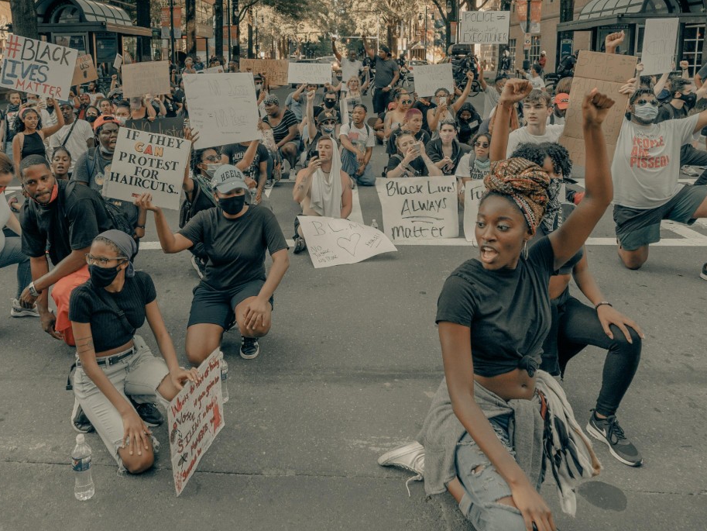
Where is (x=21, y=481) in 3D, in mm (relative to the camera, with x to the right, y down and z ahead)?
(-1653, 1073, 4060)

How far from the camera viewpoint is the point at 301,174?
8735 millimetres

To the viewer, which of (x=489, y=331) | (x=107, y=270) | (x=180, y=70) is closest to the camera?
(x=489, y=331)

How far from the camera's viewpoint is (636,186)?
6650 millimetres

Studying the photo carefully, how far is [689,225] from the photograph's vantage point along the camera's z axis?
9187 mm

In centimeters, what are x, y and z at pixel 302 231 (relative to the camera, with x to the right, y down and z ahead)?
(-51, -34, 787)

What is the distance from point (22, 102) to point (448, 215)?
855 cm

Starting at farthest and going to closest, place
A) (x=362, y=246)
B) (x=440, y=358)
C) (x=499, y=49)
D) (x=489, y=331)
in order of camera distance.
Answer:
(x=499, y=49) > (x=362, y=246) > (x=440, y=358) > (x=489, y=331)

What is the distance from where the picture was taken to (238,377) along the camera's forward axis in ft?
17.4

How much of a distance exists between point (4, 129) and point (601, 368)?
34.4 feet

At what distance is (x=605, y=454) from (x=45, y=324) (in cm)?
365

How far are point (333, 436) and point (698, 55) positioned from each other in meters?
33.5

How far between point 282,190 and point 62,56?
3.78 m

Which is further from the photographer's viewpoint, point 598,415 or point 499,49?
point 499,49

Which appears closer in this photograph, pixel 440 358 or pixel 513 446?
pixel 513 446

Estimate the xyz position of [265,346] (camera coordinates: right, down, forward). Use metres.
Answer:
(-0.64, 0.59, 5.84)

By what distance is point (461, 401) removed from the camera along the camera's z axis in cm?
281

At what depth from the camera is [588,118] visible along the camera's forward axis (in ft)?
9.54

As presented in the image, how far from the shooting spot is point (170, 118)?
1145cm

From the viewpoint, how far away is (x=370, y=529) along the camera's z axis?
11.6 ft

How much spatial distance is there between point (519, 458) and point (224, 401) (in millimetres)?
2291

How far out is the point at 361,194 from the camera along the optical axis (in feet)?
38.3

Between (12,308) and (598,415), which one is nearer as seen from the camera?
(598,415)
